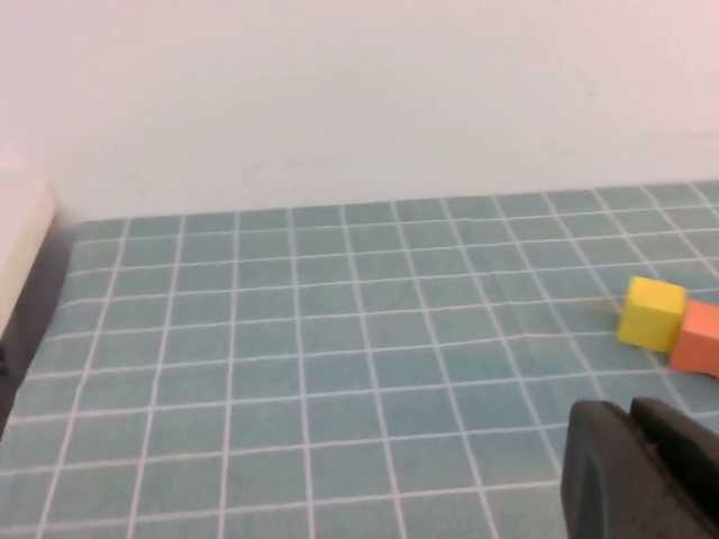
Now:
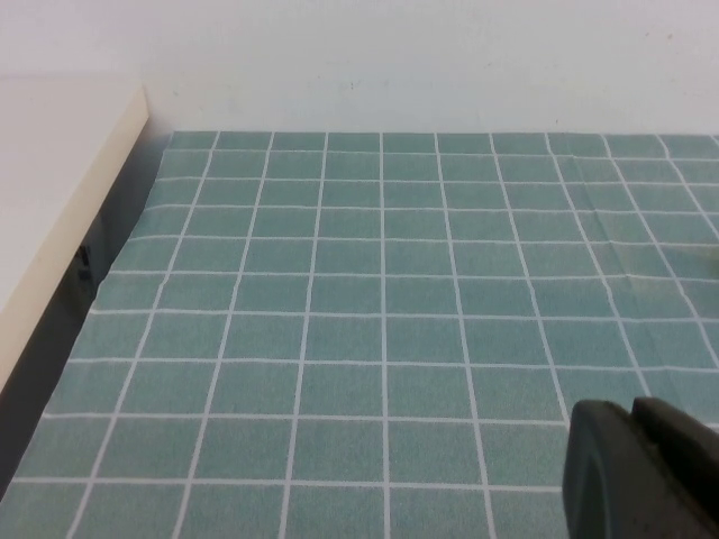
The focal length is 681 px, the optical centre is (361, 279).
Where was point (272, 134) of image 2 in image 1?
[183, 217]
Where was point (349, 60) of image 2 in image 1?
[254, 143]
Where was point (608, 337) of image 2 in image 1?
[512, 397]
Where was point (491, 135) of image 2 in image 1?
[394, 203]
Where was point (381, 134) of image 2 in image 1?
[290, 209]
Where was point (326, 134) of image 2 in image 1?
[236, 213]
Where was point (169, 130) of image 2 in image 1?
[78, 221]
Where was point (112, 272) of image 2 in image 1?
[29, 377]
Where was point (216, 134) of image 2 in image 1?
[126, 221]
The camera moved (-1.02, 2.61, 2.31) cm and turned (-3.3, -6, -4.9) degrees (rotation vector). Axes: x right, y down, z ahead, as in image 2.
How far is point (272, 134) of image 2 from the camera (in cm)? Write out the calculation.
Same point in image 1: (183, 217)
Lens distortion: small
Without the rotation = (183, 217) rotated by (3.3, 6, 4.9) degrees = (264, 167)
Shift in y = 167 - 134 = 33 px
Pixels from centre = 167 - 279 = -112 px
Depth = (focal length * move down - pixels from centre * move ahead) / shift = (681 * 2.61 - (-112) * 2.31) / 33 = (1777.41 - (-258.72)) / 33 = 2036.13 / 33 = 61.7 cm
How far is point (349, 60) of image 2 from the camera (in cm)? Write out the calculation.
Same point in image 1: (254, 143)
Lens distortion: small
Without the rotation = (254, 143) rotated by (3.3, 6, 4.9) degrees = (339, 98)
Shift in y = 98 - 60 = 38 px
Pixels from centre = 98 - 279 = -181 px
Depth = (focal length * move down - pixels from centre * move ahead) / shift = (681 * 2.61 - (-181) * 2.31) / 38 = (1777.41 - (-418.11)) / 38 = 2195.52 / 38 = 57.8 cm
